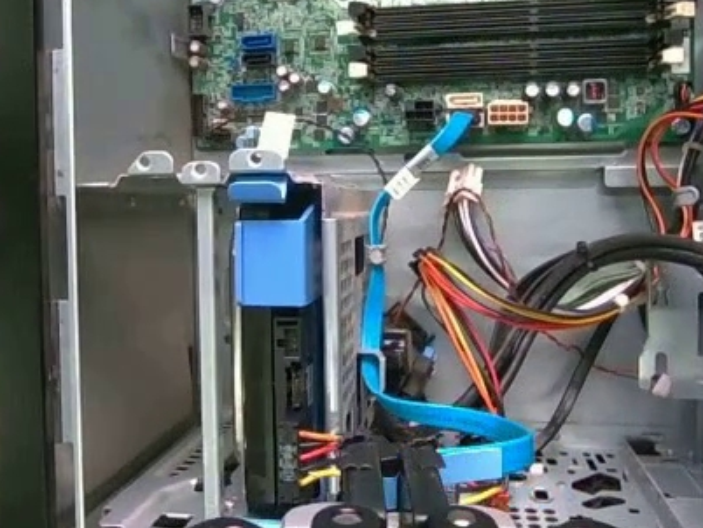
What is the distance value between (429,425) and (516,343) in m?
0.061

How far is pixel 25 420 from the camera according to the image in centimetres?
21.0

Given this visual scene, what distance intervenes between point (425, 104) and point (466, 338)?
4.43 inches

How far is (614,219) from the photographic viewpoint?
339mm

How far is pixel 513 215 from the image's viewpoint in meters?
0.345

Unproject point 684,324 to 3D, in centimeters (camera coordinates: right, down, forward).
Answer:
(13.7, 2.5, 28.7)

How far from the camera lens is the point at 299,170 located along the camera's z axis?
35.6 cm

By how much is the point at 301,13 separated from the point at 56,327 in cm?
20.6

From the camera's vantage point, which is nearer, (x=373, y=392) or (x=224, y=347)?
(x=224, y=347)

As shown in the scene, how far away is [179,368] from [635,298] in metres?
0.217

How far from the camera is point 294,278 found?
0.690 ft

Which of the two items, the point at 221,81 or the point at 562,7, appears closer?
the point at 562,7

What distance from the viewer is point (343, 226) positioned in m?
0.232

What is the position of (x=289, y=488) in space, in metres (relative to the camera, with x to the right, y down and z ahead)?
(-0.019, 0.069, 0.217)

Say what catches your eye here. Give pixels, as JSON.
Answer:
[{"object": "blue flat cable", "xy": [464, 420]}]

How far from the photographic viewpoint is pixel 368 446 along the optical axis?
0.168 meters

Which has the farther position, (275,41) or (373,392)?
(275,41)

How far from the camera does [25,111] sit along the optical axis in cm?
20.2
